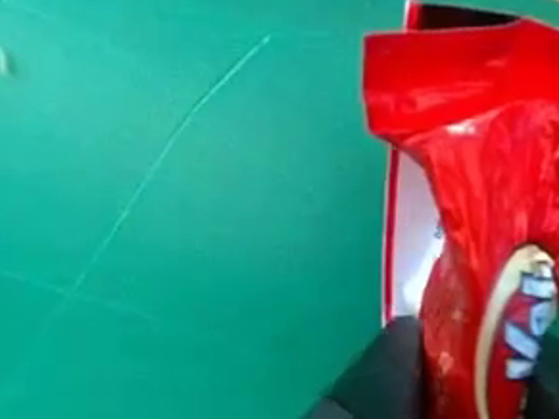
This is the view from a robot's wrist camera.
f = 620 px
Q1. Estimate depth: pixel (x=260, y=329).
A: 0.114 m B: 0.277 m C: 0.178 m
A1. A

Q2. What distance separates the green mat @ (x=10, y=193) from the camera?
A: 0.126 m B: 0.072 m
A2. A

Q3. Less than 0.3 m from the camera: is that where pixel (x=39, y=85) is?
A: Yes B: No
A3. A

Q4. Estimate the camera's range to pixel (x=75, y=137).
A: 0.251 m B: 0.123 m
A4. B

